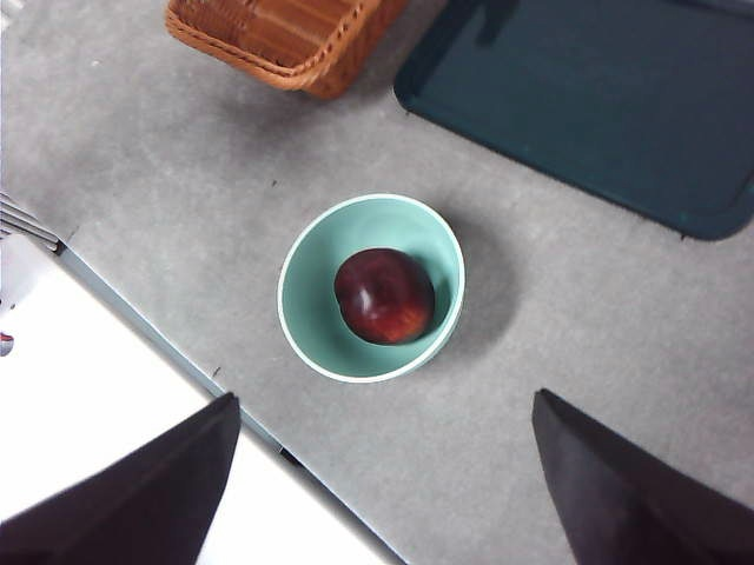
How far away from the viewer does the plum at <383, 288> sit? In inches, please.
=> 12.2 in
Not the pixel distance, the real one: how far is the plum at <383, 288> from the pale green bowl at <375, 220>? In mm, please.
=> 67 mm
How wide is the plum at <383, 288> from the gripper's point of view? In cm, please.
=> 5.8 cm
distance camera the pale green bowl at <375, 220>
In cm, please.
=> 35.8 cm
